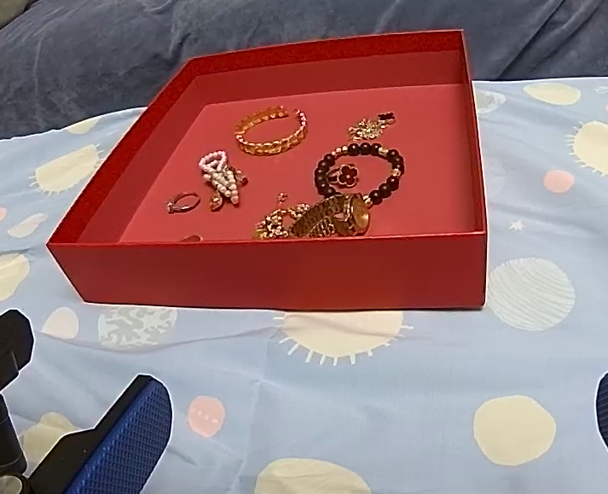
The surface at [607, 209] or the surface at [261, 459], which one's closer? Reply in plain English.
The surface at [261, 459] is closer.
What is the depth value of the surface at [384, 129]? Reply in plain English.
That's 37.9 centimeters.
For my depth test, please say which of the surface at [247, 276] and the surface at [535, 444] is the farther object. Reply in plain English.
The surface at [247, 276] is the more distant one.
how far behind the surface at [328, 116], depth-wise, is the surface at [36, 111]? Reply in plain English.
The surface at [36, 111] is farther by 57.3 centimeters.
